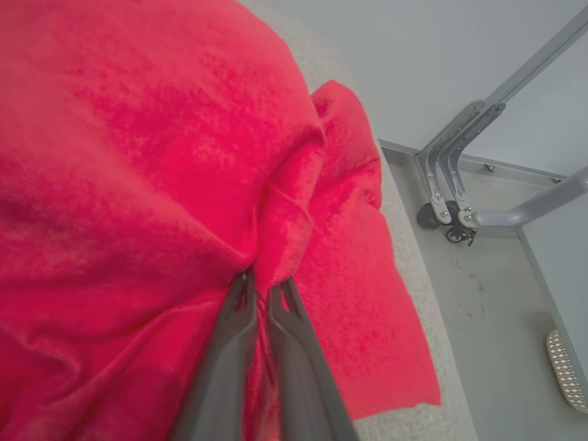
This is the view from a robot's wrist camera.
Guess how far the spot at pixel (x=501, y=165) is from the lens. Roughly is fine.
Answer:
97 cm from the camera.
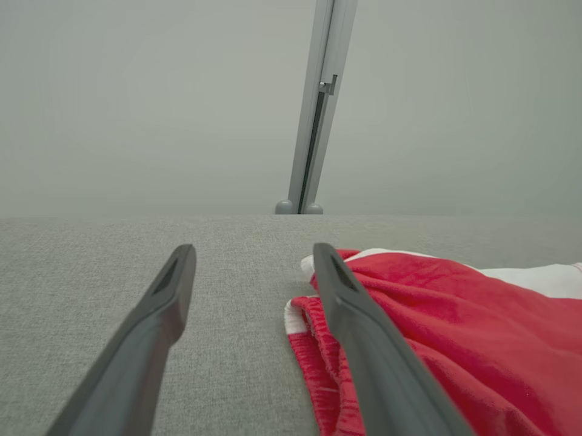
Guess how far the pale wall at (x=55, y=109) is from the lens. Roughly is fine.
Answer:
50 cm from the camera.
